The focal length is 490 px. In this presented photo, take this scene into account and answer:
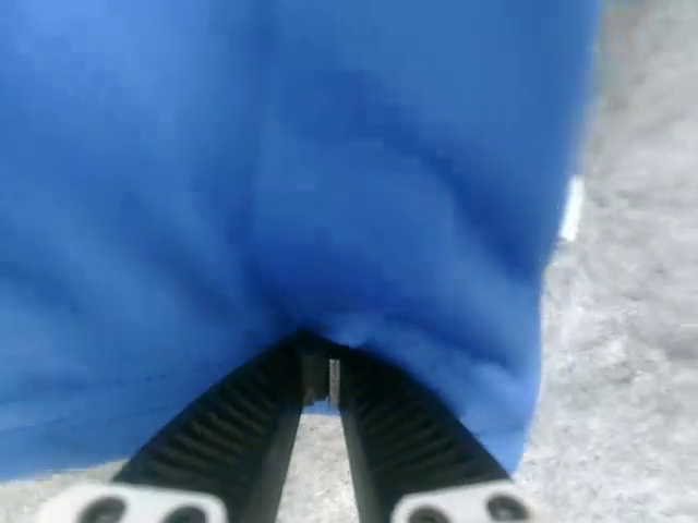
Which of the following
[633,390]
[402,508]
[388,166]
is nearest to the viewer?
[402,508]

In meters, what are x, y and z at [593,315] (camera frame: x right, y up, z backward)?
(0.068, -0.016, -0.144)

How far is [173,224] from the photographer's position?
121 mm

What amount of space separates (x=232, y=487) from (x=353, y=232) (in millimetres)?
62

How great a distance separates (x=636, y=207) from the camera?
5.04 inches

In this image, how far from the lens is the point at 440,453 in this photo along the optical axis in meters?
0.09

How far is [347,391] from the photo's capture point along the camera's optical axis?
112mm

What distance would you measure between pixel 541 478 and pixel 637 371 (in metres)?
0.06

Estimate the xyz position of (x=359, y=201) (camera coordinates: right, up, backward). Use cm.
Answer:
(0.0, 1.5, -11.8)

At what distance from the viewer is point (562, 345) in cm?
15.0

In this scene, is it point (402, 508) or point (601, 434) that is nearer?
point (402, 508)

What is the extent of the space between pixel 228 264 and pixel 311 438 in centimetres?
7.8

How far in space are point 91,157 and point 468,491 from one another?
10.6 cm

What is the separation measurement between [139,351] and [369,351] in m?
0.06

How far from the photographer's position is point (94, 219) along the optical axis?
0.389 feet

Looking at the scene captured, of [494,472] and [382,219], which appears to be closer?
[494,472]

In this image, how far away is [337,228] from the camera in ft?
0.39

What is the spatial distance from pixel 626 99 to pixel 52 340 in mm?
151

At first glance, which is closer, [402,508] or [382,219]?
[402,508]

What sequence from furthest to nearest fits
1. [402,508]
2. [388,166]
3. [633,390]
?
[633,390] > [388,166] > [402,508]

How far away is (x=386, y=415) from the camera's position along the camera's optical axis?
10.0 centimetres

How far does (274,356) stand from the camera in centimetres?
11.8

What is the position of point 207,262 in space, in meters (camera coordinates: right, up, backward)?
(-0.038, 0.000, -0.125)
